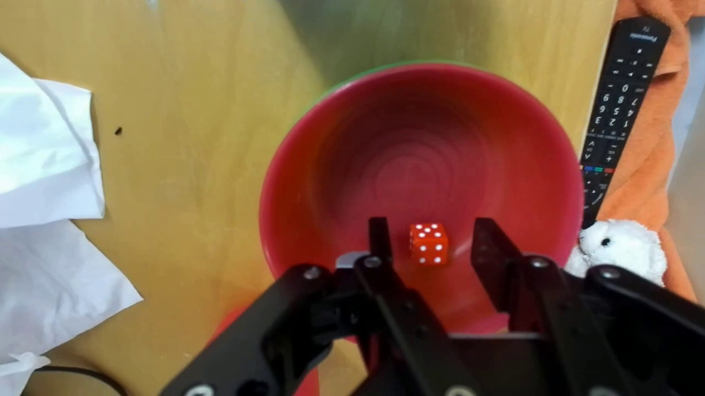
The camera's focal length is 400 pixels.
Depth reading at the red bowl? Reply in plain English.
It's about 0.182 m away.

What's the actual width across the red die? Reply in plain English.
It's about 0.018 m across.

How much distance separates the camera from the red die? Reply in plain English.
It's roughly 0.187 m from the lens.

What's the camera's distance to the light tan wooden countertop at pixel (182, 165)? Reply in plain English.
Estimated at 0.194 m.

